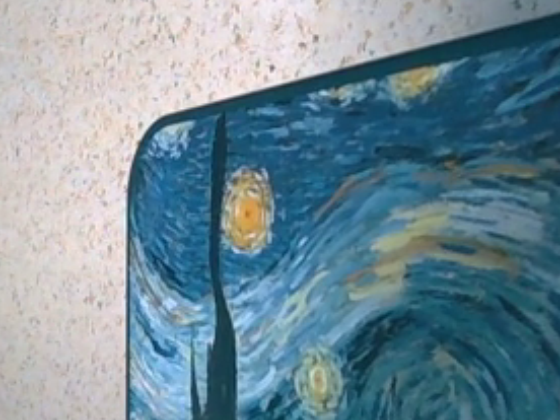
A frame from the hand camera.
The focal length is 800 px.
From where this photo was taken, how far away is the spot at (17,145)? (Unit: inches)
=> about 16.6 in
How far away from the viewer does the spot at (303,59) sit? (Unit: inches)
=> about 8.9 in
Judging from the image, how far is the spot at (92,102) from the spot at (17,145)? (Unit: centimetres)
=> about 10.0 cm
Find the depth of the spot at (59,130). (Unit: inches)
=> about 14.7 in
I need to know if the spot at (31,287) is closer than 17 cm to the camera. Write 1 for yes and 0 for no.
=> 0
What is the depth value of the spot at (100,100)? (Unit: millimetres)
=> about 336 mm
